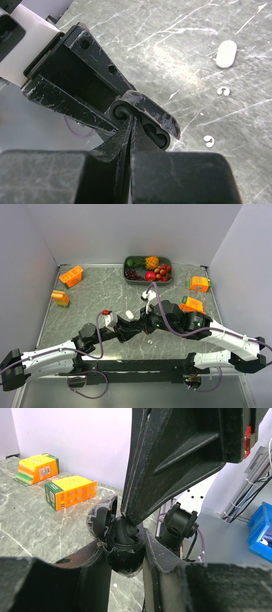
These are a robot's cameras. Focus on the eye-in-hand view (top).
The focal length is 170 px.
**Do we move right or left to line up with the white case at column 225, row 53?**
right

**how much further forward from the jaw tips to the white case at column 225, row 53**
approximately 258 millimetres

